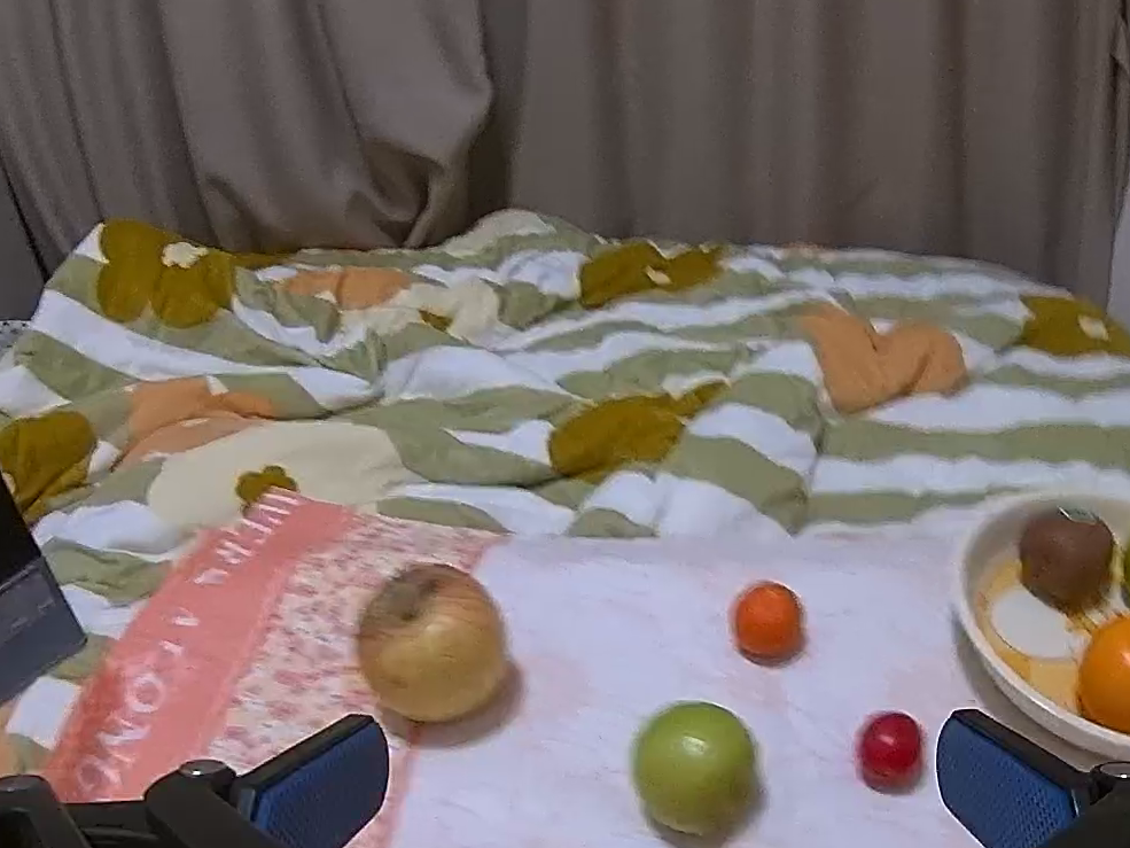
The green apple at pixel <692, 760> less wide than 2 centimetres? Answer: No.
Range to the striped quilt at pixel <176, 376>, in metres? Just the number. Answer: 0.962
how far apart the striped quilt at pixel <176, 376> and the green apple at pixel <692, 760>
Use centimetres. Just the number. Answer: 94.8
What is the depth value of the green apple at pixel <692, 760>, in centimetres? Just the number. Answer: 31.9
